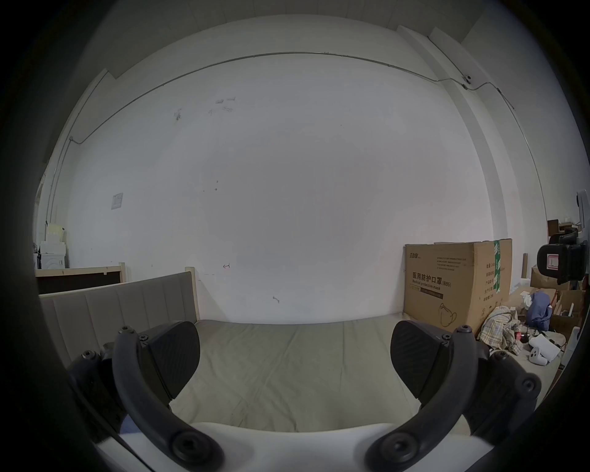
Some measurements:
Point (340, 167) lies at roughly 114.9 cm from the camera.
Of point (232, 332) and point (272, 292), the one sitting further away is point (272, 292).
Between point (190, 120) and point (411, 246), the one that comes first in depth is point (411, 246).
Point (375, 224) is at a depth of 112.0 cm.
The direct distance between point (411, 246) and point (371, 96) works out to 138.8 cm.
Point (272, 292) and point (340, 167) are 97.9 cm apart.
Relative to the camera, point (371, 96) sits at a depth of 118.0 cm.
